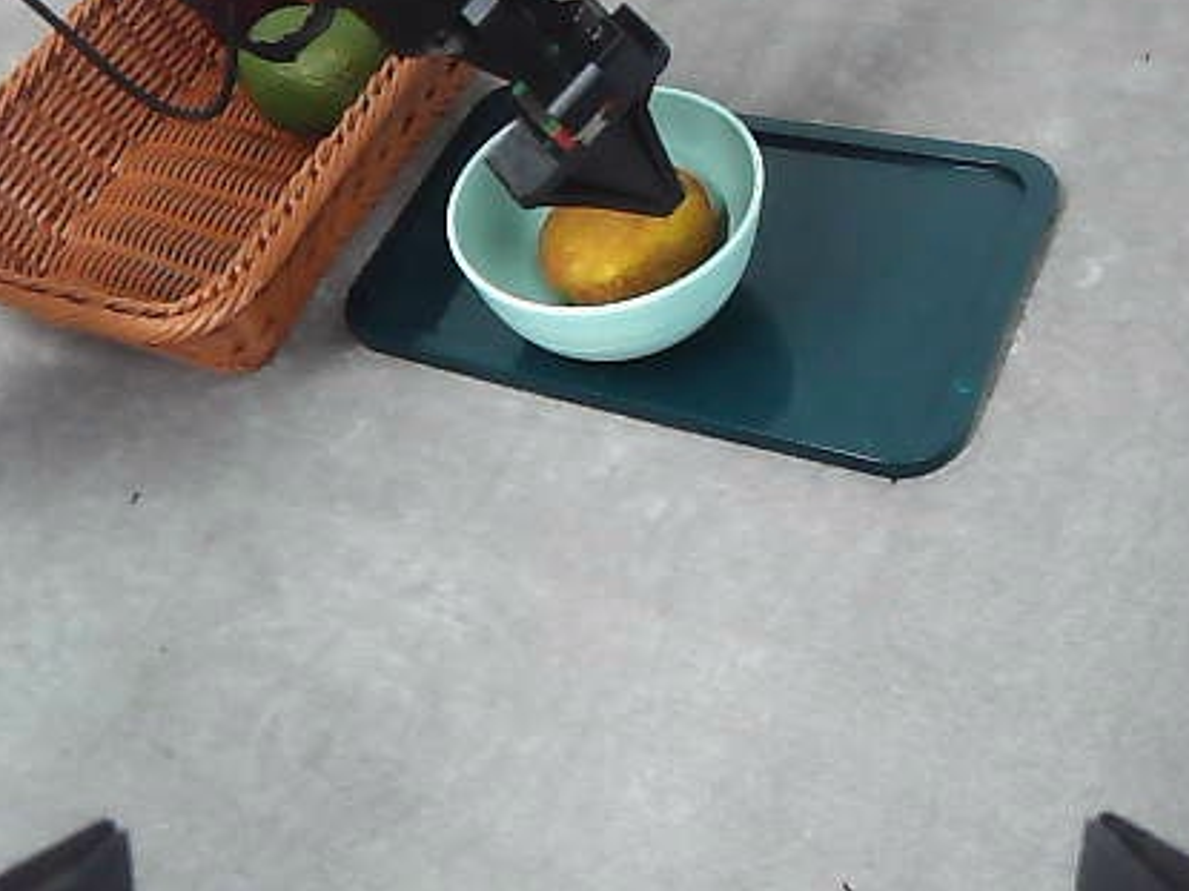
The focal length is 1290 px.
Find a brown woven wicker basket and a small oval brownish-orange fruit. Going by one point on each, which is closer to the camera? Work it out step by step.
Brown woven wicker basket: at (87, 210), depth ≈ 61.5 cm
Small oval brownish-orange fruit: at (597, 253), depth ≈ 48.6 cm
Comparison: 48.6 < 61.5
Closer to the camera: small oval brownish-orange fruit
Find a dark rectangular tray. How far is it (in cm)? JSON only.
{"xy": [858, 345], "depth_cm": 49.2}
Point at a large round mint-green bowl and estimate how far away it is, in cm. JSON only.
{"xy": [706, 138], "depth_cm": 49.7}
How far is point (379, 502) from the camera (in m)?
0.499
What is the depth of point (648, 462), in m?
0.486
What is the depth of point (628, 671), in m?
0.440
